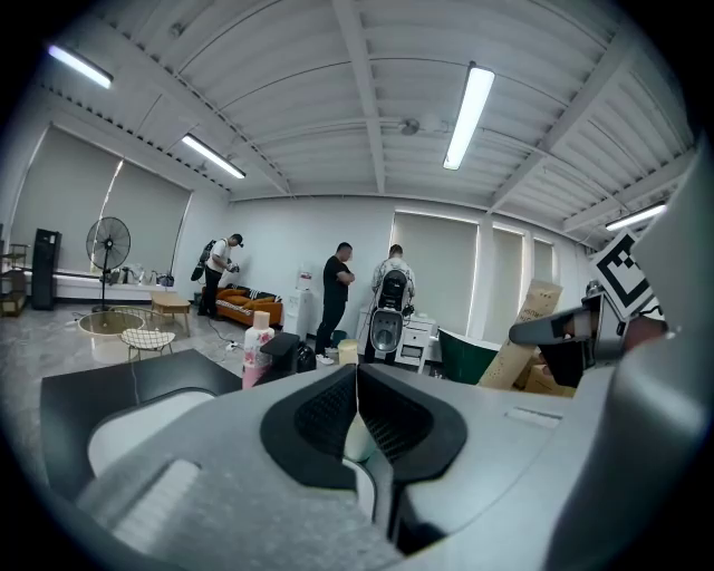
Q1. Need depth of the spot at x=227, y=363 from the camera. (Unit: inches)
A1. 60.0 inches

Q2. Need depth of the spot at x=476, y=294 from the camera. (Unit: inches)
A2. 100.0 inches

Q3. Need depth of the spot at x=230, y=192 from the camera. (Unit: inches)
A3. 141.2 inches

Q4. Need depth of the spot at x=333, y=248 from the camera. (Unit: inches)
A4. 123.0 inches

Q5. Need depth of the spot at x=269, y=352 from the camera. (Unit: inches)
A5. 9.1 inches

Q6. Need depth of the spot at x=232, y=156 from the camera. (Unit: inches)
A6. 85.6 inches

